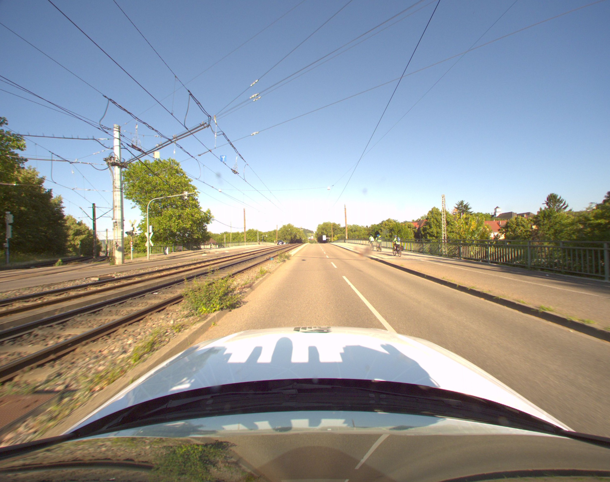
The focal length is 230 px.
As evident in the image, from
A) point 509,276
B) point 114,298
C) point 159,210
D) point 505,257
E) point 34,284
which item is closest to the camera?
point 114,298

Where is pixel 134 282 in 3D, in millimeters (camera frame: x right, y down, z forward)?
(-6423, 1556, 8407)

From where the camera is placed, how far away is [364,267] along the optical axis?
41.8ft

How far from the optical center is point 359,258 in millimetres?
18029

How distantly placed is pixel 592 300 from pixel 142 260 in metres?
28.0

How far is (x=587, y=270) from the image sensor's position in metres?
7.52

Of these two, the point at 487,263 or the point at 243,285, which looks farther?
the point at 487,263

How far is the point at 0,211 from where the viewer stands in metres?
23.0

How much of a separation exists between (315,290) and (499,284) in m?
5.51

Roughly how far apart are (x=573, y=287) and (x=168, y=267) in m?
17.6

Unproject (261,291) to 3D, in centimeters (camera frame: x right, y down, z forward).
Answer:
(-147, 158, 702)

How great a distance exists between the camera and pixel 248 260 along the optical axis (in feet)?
56.3

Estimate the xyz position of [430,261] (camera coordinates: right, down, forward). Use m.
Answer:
(7.12, 1.24, 13.40)

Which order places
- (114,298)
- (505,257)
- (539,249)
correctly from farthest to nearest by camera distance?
(505,257)
(539,249)
(114,298)

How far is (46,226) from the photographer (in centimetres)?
3380

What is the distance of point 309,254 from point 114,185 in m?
16.8

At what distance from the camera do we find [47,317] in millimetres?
4769

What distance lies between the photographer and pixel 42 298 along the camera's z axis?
6732mm

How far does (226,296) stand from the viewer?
487 cm

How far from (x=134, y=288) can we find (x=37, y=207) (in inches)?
1325

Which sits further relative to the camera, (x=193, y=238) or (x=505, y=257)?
(x=193, y=238)

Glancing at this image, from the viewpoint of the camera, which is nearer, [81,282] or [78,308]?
[78,308]

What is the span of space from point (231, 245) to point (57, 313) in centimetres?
5296
